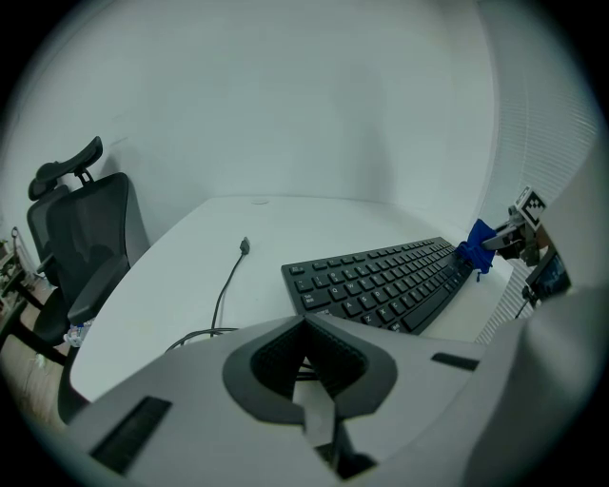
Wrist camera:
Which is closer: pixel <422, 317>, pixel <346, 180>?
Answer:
pixel <422, 317>
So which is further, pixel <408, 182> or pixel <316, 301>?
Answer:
pixel <408, 182>
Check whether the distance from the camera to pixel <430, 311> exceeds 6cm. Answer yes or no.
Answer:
yes
